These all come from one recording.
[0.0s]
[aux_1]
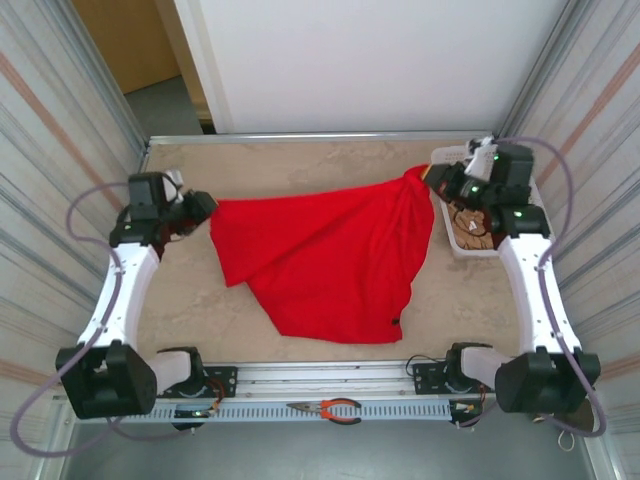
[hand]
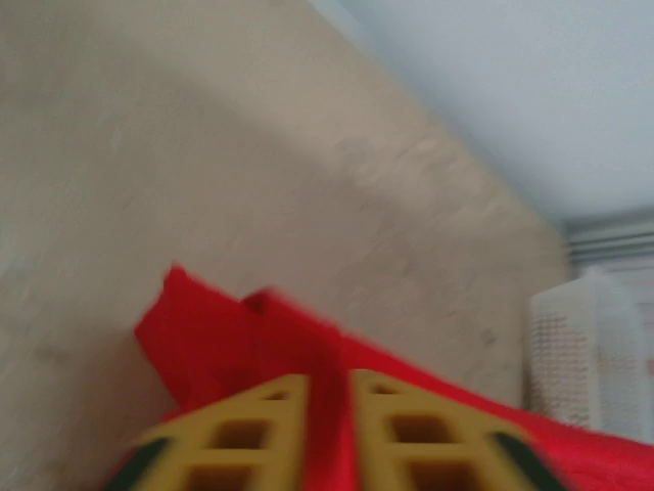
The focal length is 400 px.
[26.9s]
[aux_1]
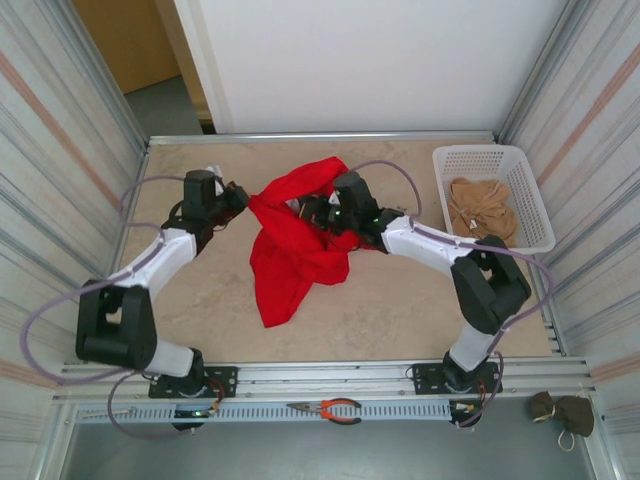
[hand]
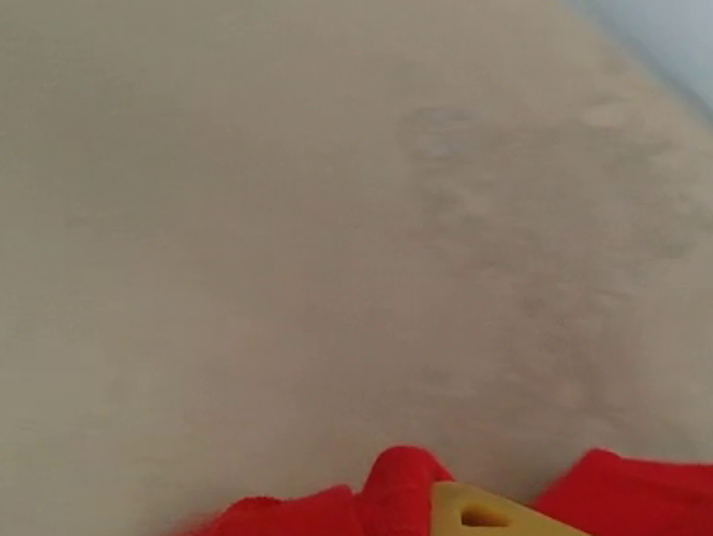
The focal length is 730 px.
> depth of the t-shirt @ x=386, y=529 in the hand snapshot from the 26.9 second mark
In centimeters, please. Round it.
8cm
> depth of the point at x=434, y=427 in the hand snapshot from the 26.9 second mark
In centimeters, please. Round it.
30cm
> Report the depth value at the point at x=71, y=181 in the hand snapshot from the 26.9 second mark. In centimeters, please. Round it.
24cm
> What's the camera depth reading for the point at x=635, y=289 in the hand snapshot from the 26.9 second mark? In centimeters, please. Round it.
41cm
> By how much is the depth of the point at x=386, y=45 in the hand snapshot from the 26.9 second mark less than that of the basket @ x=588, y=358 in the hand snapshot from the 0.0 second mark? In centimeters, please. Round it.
21cm
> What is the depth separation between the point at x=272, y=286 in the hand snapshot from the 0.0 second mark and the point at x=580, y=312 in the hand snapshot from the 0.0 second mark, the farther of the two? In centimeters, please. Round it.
23cm
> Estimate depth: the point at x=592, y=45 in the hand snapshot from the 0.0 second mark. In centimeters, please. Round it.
52cm
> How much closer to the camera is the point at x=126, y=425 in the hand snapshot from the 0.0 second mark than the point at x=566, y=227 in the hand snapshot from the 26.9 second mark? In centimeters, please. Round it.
13cm
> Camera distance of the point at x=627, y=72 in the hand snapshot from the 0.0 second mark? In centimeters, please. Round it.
55cm
